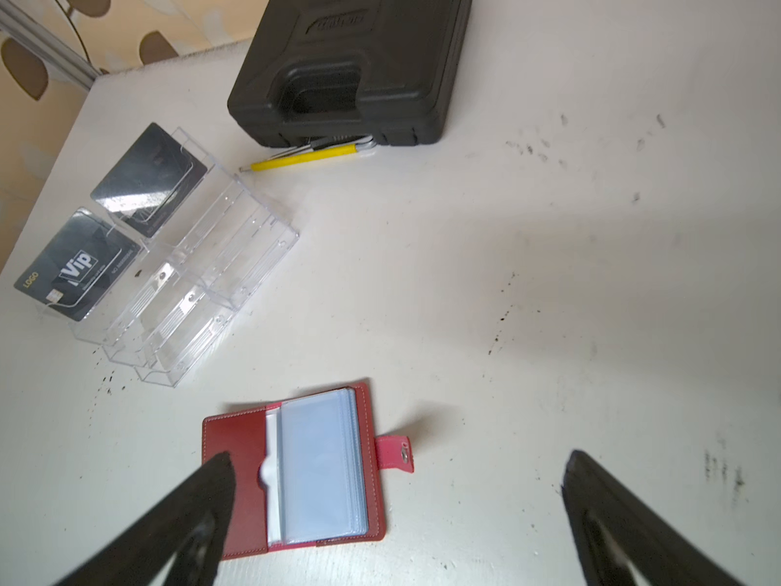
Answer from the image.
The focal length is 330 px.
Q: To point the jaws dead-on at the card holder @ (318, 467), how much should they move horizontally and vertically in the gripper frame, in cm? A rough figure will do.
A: 6 cm to the left, 15 cm down
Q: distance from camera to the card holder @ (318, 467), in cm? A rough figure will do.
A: ~26 cm
